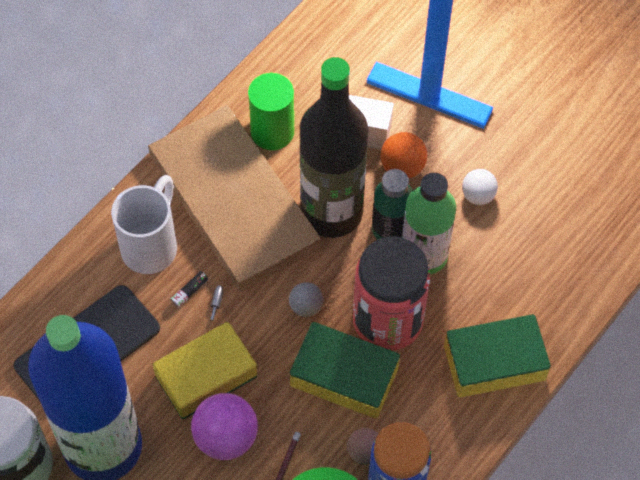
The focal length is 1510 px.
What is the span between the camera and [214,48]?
2.75m

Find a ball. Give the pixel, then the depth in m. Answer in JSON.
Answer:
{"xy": [224, 426], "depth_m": 1.618}

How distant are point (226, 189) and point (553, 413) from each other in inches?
33.67

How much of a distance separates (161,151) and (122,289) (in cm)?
18.3

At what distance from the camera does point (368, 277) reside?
1.62m

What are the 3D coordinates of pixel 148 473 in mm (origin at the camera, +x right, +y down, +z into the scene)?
(-189, 258, 1667)

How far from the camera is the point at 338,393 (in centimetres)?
167.5

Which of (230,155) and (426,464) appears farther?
(230,155)

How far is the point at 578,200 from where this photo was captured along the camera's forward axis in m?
1.83

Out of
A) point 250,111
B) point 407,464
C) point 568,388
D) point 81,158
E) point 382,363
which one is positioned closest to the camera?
point 407,464

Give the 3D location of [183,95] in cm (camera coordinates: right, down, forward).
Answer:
(-24.4, -25.9, 270.2)

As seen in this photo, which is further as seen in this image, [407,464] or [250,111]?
[250,111]

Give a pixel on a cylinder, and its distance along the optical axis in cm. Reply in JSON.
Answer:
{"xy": [271, 111], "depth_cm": 178.3}

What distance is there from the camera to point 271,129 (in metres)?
1.82

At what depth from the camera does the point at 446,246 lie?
68.45 inches

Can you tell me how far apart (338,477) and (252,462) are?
11.1 cm

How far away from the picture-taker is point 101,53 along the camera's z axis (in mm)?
2744

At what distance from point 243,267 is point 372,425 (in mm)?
239

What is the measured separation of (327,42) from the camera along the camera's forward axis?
193.7 cm
